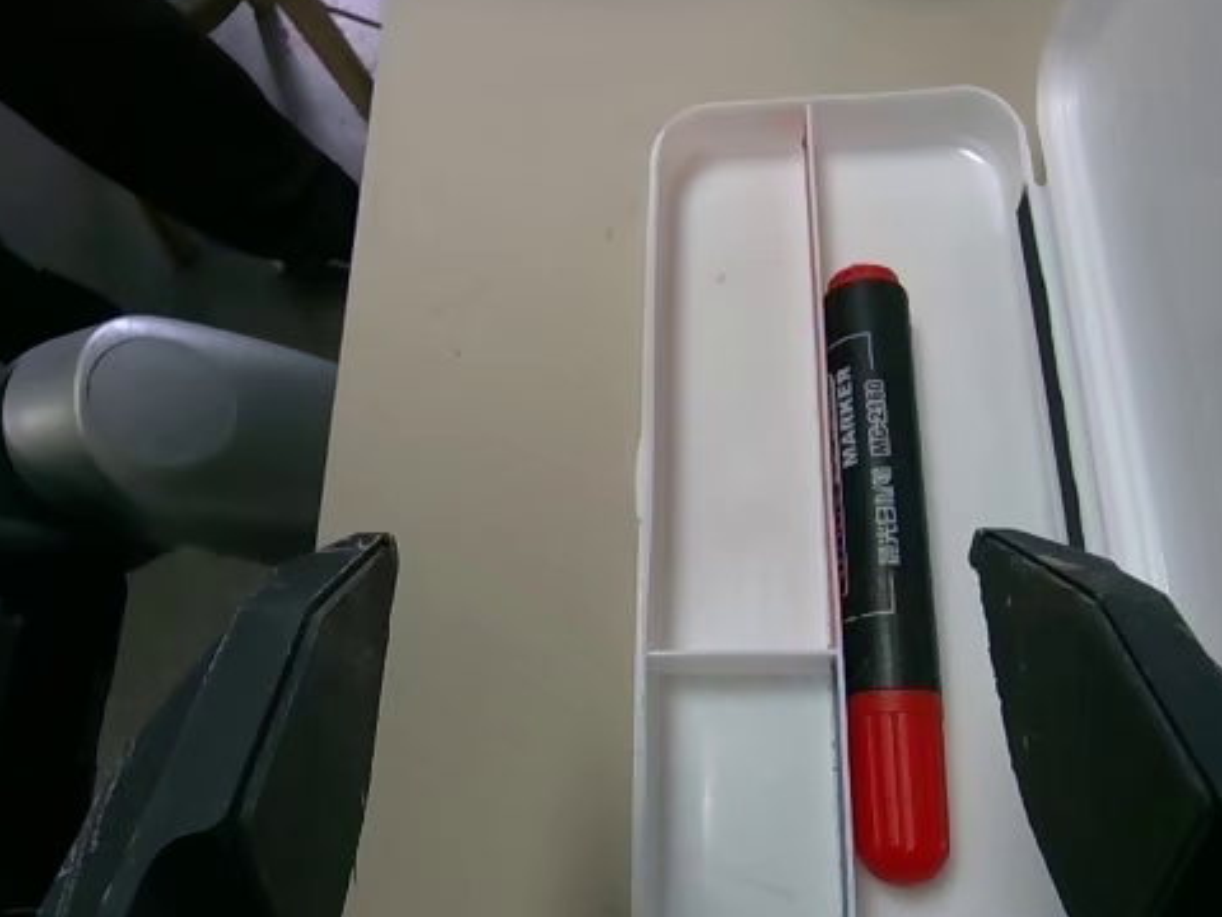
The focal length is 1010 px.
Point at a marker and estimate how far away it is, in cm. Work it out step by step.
Pixel: (887, 602)
Edge pixels: (864, 265), (905, 883)
Apparent size = √((905 − 864)² + (883 − 265)²) = 619 px
Real size ≈ 12.6 cm
Distance from the camera = focal length × real size ÷ apparent size = 1010 × 12.6 ÷ 619 = 20.6 cm
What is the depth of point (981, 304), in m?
0.223
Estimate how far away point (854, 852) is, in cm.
18.3
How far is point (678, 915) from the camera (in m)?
0.185
